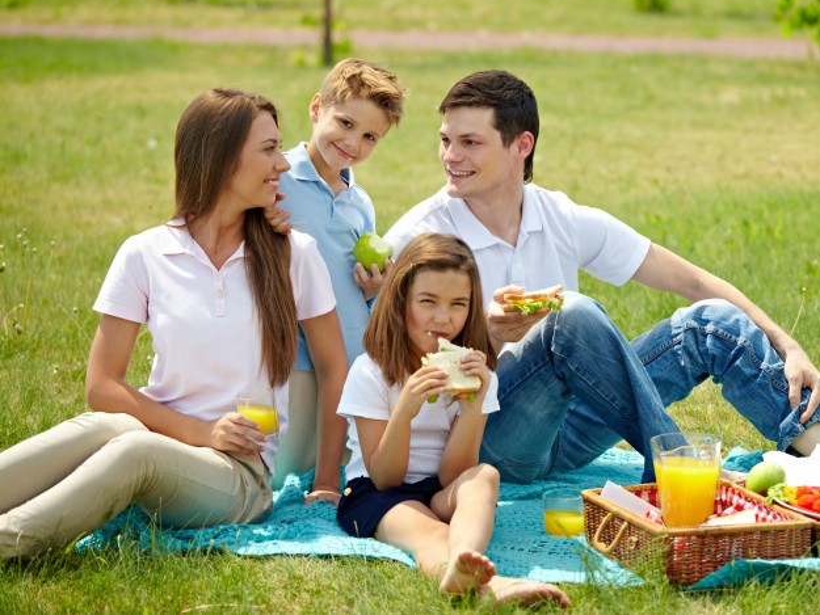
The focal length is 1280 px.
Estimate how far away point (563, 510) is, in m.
4.695
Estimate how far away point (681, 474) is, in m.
4.199
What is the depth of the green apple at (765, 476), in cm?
450.8
